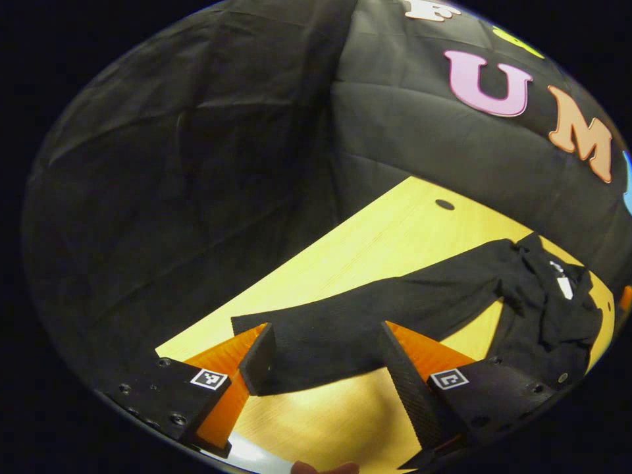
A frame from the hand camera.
pixel [414, 145] z distance from camera (mm) ... 563
the stretched sleeve located at [369, 309] z distance from camera (mm) ... 193
pixel [501, 252] z distance from camera (mm) ... 254
the table located at [382, 237] z distance from camera (mm) ... 299
